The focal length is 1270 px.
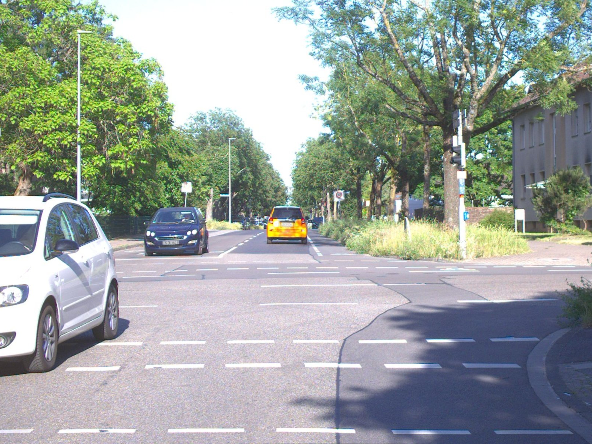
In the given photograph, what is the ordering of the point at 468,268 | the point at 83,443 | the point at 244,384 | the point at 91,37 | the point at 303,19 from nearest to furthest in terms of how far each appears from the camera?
the point at 83,443, the point at 244,384, the point at 468,268, the point at 303,19, the point at 91,37

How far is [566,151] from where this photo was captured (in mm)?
63985

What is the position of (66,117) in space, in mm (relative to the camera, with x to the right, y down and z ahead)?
(-9196, -4148, 51009)

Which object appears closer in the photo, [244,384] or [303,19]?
[244,384]

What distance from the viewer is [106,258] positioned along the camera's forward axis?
13215mm

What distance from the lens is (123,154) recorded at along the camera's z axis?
53277 millimetres

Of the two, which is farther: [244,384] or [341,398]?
[244,384]

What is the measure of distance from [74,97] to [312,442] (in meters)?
45.0

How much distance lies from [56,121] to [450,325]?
38.2 meters

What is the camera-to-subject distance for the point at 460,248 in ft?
109

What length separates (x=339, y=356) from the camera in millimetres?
12219

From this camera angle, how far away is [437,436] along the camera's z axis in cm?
816

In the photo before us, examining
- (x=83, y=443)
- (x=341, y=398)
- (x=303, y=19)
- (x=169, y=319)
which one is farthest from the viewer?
(x=303, y=19)

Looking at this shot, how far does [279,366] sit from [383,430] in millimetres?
3074

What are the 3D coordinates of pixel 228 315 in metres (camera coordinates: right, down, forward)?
(-0.90, 1.22, 16.77)

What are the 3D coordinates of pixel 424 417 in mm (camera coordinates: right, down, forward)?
(909, 1367, 8935)

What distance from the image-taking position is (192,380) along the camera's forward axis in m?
10.6

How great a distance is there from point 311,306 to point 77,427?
1002 centimetres

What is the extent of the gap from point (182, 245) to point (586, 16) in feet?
43.1

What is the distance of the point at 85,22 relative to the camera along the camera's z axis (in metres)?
54.9

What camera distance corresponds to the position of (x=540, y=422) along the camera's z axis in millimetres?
8792

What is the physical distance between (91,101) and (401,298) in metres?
34.5
